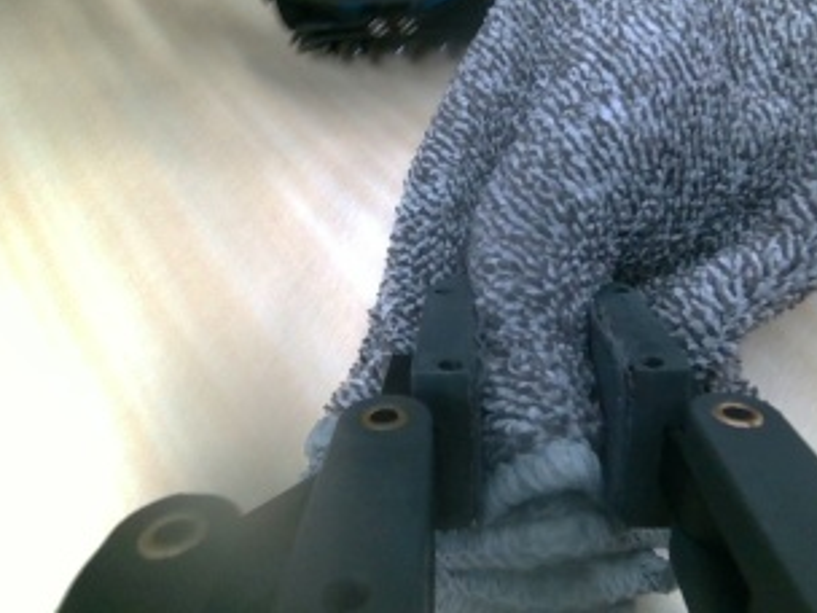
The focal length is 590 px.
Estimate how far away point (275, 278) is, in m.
0.135
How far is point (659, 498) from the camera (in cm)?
7.4
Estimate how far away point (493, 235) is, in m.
0.087
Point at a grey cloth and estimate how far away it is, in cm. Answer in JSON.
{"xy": [716, 116], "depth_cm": 9.1}
